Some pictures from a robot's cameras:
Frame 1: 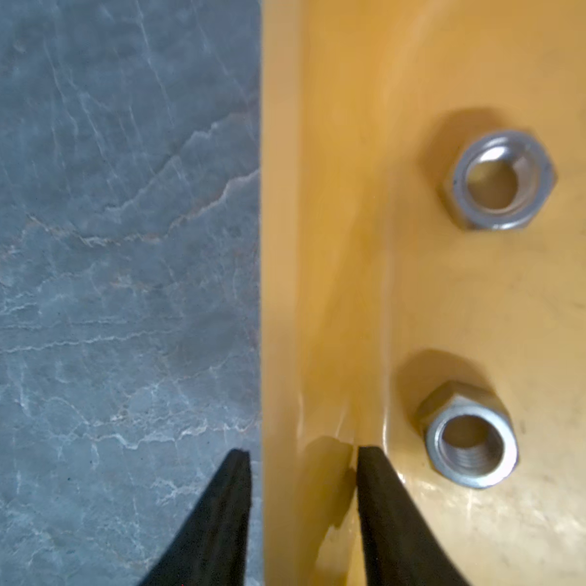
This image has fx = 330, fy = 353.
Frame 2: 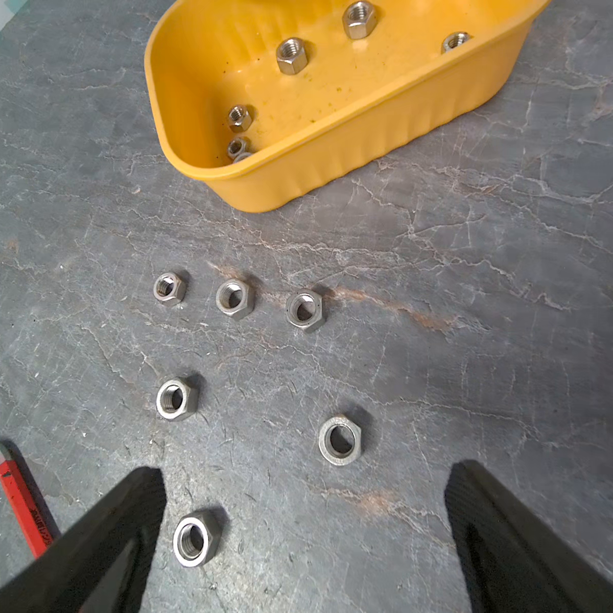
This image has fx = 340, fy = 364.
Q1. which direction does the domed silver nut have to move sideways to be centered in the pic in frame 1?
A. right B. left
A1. B. left

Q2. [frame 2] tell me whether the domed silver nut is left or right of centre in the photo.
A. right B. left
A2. B. left

